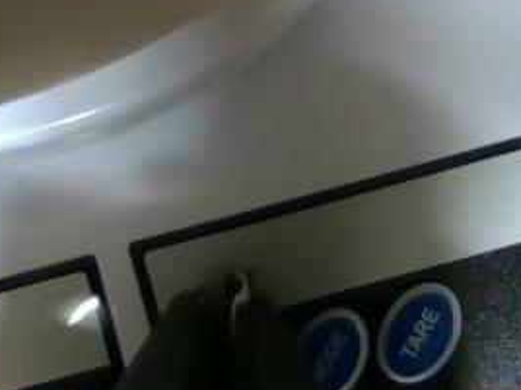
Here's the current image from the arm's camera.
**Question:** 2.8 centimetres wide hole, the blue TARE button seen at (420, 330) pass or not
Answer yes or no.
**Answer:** yes

